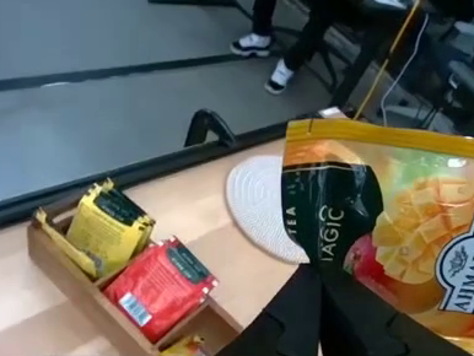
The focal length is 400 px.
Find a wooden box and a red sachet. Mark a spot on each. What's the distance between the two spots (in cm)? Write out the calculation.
Wooden box: at (117, 312), depth ≈ 34.0 cm
Red sachet: at (165, 282), depth ≈ 36.2 cm
Gap across the image ≈ 4.1 cm
Depth gap = 36.2 - 34.0 = 2.2 cm
Total distance = √(gap across the image² + depth gap²) = √(4.1² + 2.2²) = 4.7 cm
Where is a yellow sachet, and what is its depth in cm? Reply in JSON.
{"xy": [109, 226], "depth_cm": 37.1}
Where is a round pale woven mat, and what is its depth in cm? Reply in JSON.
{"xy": [257, 211], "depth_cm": 54.1}
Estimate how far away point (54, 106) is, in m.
1.64
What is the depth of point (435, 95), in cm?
271.7
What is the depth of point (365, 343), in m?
0.07
